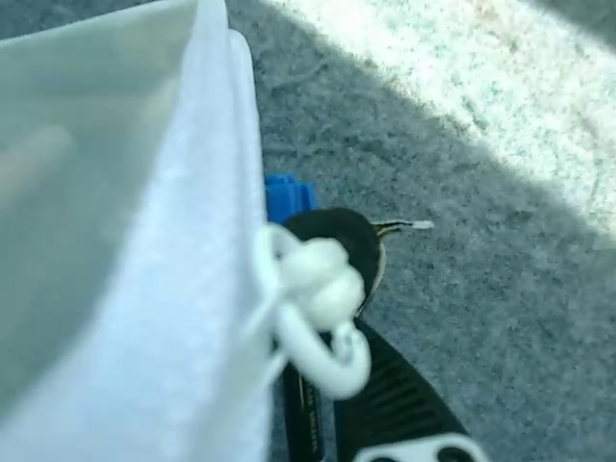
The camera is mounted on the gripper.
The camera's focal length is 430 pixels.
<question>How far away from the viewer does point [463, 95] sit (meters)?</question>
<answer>0.187 m.</answer>
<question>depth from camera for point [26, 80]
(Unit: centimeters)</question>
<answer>17.3 cm.</answer>
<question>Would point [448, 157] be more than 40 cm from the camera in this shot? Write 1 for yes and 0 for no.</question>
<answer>0</answer>
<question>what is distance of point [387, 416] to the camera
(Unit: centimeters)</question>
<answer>8.7 cm.</answer>
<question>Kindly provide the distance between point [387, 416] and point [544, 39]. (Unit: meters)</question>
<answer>0.174 m.</answer>
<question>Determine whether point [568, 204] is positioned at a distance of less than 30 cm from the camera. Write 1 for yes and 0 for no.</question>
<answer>1</answer>
